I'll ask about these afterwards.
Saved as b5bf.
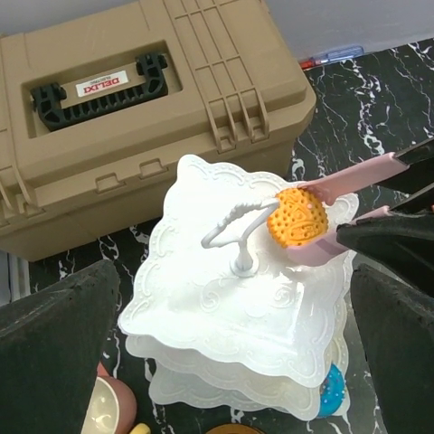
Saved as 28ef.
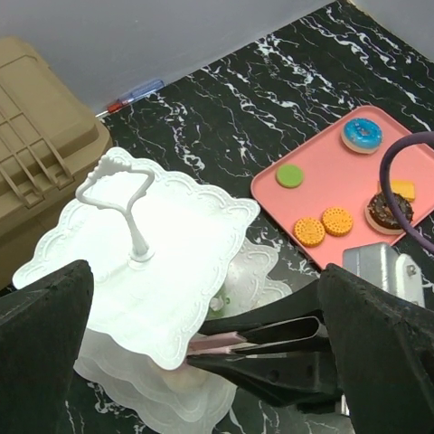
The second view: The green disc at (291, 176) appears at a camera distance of 25.4 in.
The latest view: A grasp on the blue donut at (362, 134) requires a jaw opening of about 2.7 in.
